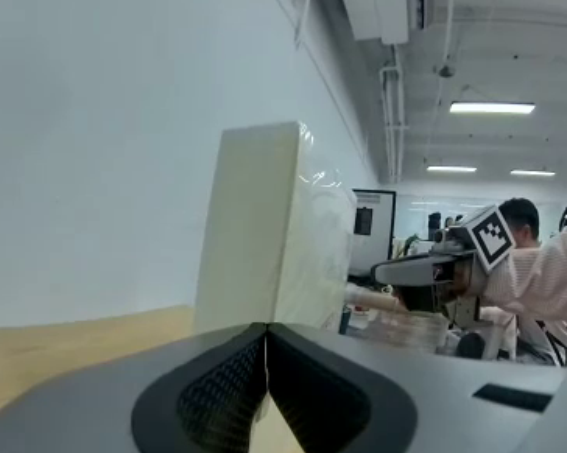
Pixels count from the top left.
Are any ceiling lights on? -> Yes, several are lit.
What's the z-distance of the spot at (x=260, y=223) from the camera? No need to be exact. Tell me briefly. -> Somewhere near 131 millimetres.
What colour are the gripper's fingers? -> Black
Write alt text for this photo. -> A robot gripper's view of an upright, pale box-like object beside a white wall, with a person and equipment in the background.
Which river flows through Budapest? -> The Danube flows through Budapest.
